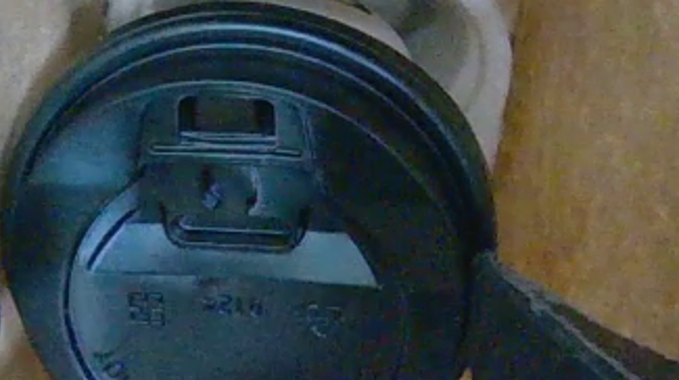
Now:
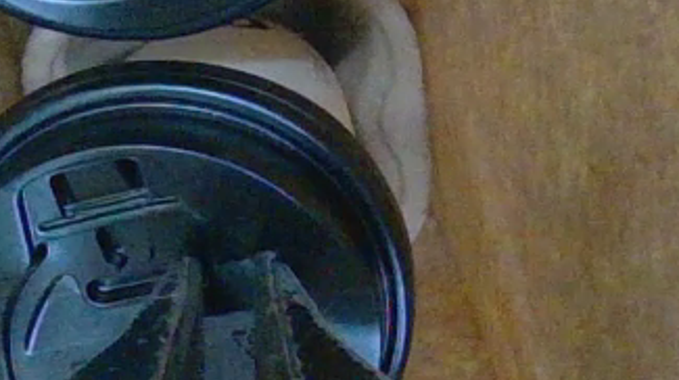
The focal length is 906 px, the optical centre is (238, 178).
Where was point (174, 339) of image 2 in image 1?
on the gripper
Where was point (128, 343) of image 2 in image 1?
on the gripper
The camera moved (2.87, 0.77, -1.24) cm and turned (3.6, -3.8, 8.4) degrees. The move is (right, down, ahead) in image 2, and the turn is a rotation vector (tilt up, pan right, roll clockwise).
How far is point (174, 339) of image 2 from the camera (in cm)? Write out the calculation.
Same point in image 1: it moves with the camera, so can't triangulate
Depth ≈ 10.8 cm
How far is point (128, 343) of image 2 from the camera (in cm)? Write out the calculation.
Same point in image 1: it moves with the camera, so can't triangulate
Depth ≈ 10.6 cm
